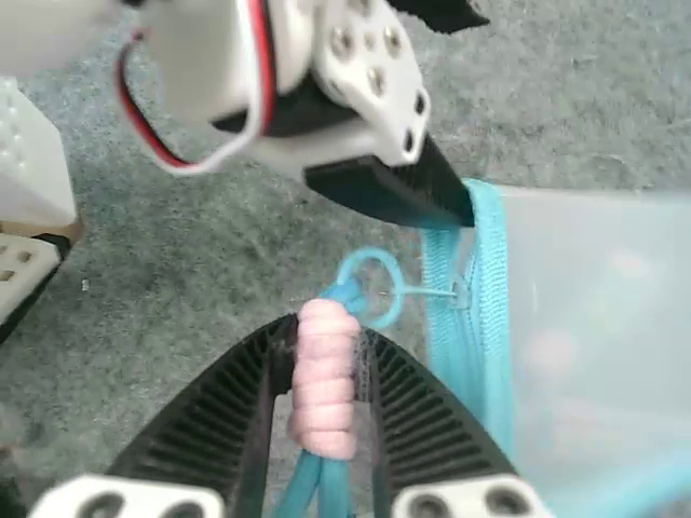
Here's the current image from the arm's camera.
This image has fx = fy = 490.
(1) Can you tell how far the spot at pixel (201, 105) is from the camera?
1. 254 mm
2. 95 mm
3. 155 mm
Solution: 2. 95 mm
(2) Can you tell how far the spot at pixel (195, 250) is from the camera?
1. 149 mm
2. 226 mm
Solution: 2. 226 mm
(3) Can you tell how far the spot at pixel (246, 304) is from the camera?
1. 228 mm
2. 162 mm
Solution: 1. 228 mm
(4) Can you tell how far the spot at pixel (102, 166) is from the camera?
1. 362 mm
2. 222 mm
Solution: 2. 222 mm
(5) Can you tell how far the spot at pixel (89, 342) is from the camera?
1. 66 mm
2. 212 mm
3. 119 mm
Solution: 2. 212 mm
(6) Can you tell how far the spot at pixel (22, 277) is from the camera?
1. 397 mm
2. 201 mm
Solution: 2. 201 mm
